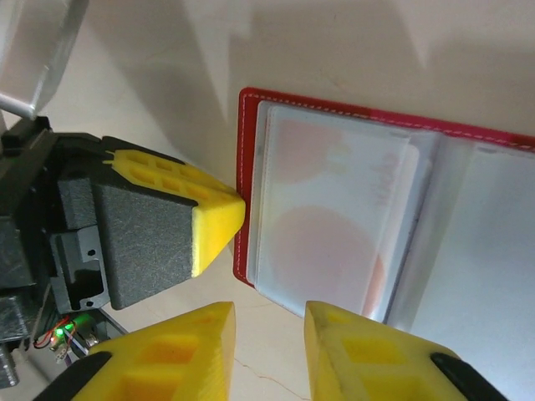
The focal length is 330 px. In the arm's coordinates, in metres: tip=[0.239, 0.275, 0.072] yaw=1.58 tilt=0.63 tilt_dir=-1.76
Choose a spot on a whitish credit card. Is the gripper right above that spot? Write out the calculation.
Whitish credit card: at (334, 226)
Spot straight below the gripper: (340, 251)
Gap right in the picture ≈ -0.004 m
Gap up in the picture ≈ 0.010 m
Picture right, in the arm's axes = (cos(yaw), sin(yaw)) = (cos(1.58), sin(1.58)) = (-0.009, 1.000)
Picture up, in the arm's axes = (-sin(yaw), cos(yaw)) = (-1.000, -0.009)
Move = gap right · picture right + gap up · picture up = -0.004 · (-0.009, 1.000) + 0.010 · (-1.000, -0.009) = (-0.010, -0.004) m
Goal = tip + move = (0.239, 0.275) + (-0.010, -0.004) = (0.229, 0.271) m
Length of the move = √((-0.010)² + (-0.004)²) = 0.011 m
Lined up (within 0.02 m)? 0.011 < 0.02, so yes
